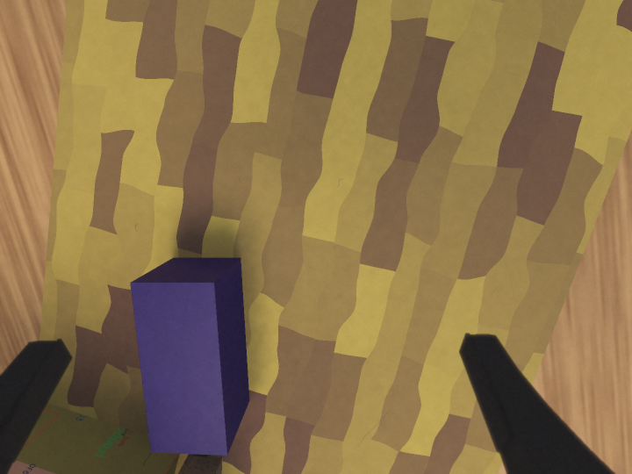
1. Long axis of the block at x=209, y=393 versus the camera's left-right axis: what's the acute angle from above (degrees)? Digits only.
89
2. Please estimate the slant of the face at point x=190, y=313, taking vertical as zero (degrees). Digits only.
90
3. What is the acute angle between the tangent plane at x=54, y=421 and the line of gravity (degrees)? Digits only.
0
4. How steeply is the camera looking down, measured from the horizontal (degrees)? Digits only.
78
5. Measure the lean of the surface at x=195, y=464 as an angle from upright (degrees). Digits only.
0
